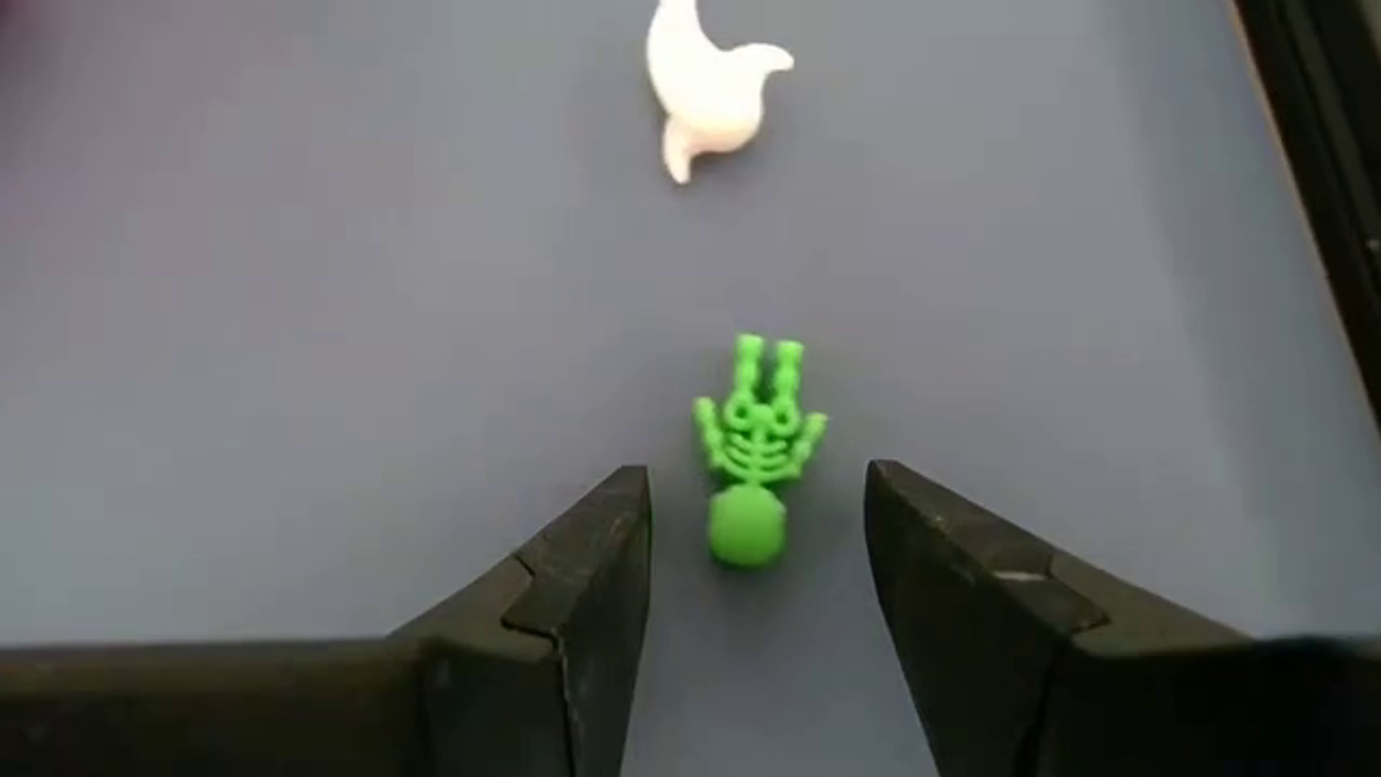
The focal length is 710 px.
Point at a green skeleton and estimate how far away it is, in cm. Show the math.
Location: (760, 434)
Edges: (751, 336), (776, 557)
Size in pixels = √((776 − 751)² + (557 − 336)²) = 222 px
True size ≈ 3.3 cm
Distance = focal length × true size / size in pixels = 710 × 3.3 / 222 = 10.6 cm
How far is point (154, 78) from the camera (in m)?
0.129
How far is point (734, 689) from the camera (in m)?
0.108
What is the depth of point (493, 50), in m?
0.130
